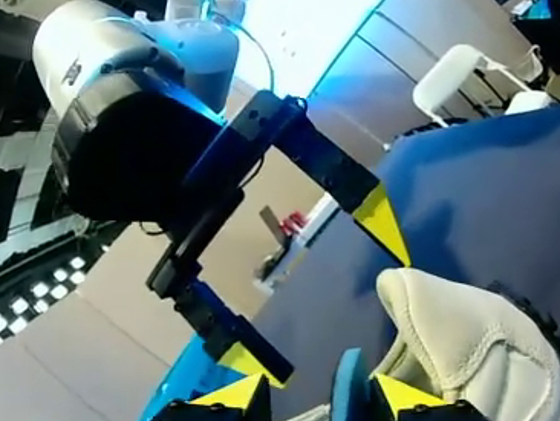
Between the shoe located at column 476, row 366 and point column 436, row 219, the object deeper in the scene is point column 436, row 219.
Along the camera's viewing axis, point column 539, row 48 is 119.2 cm out.
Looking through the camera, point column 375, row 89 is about 194.0 cm away.
